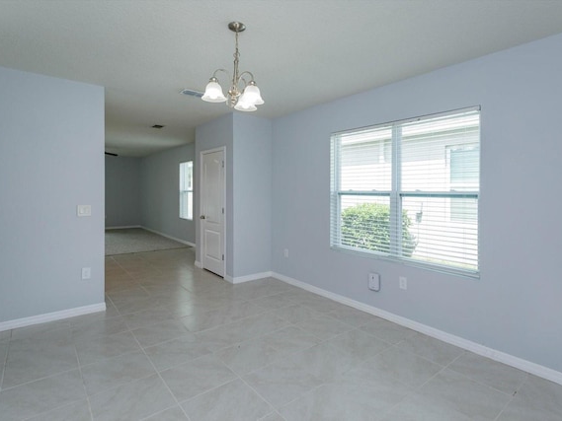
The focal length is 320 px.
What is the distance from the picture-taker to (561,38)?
219 centimetres

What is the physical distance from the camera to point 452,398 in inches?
80.0

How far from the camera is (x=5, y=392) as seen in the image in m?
2.11

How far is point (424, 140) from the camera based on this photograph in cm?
299

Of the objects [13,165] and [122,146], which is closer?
[13,165]

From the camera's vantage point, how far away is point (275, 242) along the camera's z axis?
4.92m

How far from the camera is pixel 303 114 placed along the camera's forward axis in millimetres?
4337

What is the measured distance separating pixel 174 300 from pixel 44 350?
1404mm

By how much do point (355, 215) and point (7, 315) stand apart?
11.9 ft

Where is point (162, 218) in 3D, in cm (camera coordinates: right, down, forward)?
(-345, 23, 940)

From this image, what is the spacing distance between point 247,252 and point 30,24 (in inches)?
134

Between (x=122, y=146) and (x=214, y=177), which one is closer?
(x=214, y=177)

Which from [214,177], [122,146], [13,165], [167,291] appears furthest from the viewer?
[122,146]

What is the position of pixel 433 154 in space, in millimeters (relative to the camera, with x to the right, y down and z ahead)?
(1408, -521, 2925)

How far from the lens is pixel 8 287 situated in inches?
120

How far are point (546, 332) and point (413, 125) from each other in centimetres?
200

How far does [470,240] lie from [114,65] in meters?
3.51

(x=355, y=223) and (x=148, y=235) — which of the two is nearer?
(x=355, y=223)

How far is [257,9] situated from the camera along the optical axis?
2.00 meters

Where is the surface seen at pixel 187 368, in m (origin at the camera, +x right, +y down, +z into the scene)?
(-0.70, 1.18, 2.40)

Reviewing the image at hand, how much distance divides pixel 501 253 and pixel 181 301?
3344mm

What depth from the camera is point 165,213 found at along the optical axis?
30.2 feet

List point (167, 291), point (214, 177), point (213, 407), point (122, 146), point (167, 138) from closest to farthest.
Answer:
point (213, 407) → point (167, 291) → point (214, 177) → point (167, 138) → point (122, 146)
